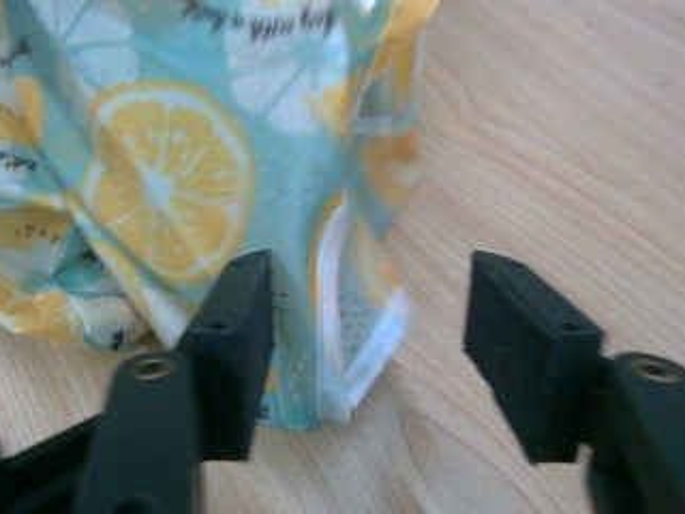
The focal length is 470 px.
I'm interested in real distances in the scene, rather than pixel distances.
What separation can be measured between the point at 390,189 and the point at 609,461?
0.131m

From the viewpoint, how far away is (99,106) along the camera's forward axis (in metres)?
0.135

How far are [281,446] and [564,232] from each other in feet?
0.429

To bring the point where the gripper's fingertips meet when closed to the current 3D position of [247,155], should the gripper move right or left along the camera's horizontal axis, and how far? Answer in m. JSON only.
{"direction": "left", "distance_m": 0.031}

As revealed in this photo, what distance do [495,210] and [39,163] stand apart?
0.162 metres

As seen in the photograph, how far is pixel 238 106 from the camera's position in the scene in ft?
0.423

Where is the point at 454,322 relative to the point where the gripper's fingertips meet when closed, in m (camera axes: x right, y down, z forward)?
(0.032, 0.016, 0.046)

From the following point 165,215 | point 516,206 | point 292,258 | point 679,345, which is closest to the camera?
point 292,258

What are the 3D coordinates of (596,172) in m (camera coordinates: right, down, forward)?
(0.108, -0.036, 0.200)

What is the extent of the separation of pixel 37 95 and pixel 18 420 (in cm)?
9.9

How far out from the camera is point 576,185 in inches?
7.69

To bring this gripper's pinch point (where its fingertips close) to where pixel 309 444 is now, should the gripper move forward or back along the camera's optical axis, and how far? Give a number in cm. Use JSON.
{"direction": "forward", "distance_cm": 2.2}

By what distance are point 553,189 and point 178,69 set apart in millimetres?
150

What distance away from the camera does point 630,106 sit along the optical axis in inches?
8.89

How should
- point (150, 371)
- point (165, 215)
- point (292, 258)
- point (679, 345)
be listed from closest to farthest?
point (150, 371)
point (292, 258)
point (165, 215)
point (679, 345)

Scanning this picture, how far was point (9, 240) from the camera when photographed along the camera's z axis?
14.6 centimetres

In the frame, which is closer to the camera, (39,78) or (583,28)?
(39,78)

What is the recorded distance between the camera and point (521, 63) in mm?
239

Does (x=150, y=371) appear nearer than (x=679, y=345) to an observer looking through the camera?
Yes

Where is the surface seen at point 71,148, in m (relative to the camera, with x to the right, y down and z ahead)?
(-0.083, -0.033, 0.140)

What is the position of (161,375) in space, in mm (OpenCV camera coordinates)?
(-25, 16, 63)

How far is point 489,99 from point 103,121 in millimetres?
168

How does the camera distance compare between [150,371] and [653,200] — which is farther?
[653,200]

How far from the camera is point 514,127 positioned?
8.36 inches

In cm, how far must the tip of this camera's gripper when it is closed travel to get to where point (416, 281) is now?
5.7

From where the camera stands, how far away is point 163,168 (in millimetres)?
131

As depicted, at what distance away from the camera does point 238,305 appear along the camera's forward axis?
77mm
